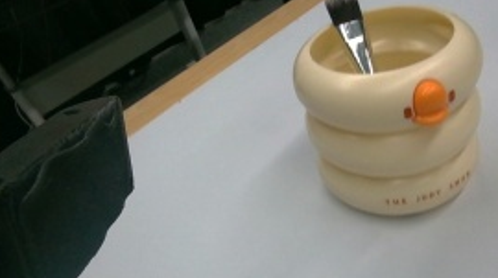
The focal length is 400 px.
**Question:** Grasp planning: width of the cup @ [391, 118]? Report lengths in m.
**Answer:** It measures about 0.093 metres.

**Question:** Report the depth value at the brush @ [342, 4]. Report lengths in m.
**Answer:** Looks like 0.246 metres.

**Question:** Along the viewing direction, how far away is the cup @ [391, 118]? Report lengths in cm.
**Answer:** Close to 19.3 centimetres.

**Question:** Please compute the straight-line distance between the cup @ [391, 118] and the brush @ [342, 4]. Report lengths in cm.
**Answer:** Somewhere around 9.1 centimetres.

